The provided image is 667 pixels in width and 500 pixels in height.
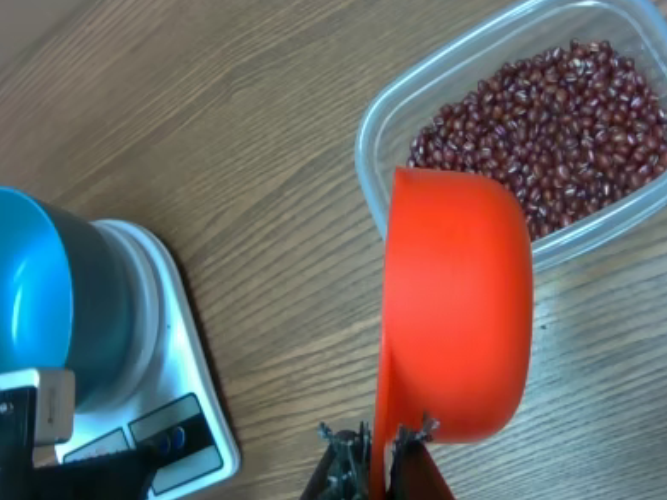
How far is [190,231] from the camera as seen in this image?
0.438 metres

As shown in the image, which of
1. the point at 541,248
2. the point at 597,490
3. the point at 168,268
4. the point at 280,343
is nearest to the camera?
the point at 541,248

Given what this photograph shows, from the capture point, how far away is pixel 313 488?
0.241 feet

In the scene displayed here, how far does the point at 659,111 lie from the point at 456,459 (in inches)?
8.67

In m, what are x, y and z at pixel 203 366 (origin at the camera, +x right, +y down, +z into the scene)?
(-0.090, 0.082, 0.399)

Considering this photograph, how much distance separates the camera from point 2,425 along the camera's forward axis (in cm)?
30.0

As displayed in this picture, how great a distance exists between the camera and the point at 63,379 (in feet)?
1.069

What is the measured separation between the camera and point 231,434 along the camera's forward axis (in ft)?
1.280

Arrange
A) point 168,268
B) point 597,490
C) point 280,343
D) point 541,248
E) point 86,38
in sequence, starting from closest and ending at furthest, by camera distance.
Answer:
1. point 541,248
2. point 597,490
3. point 280,343
4. point 168,268
5. point 86,38

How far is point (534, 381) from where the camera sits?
304 mm

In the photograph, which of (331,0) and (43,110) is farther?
(43,110)

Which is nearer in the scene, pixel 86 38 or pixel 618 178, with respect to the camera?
pixel 618 178

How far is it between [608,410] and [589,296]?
0.063 metres

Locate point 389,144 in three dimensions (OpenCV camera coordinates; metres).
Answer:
(0.032, -0.058, 0.303)

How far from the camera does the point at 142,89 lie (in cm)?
48.1

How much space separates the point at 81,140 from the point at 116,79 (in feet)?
0.207

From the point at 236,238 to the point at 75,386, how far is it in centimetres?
14.1

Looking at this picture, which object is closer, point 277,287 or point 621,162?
point 621,162

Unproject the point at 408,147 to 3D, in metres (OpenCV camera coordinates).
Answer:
(0.044, -0.059, 0.316)

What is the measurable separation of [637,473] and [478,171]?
18.1cm

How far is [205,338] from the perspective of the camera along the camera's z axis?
419 millimetres

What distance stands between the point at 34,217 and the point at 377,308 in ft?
0.811

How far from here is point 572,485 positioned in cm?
28.9
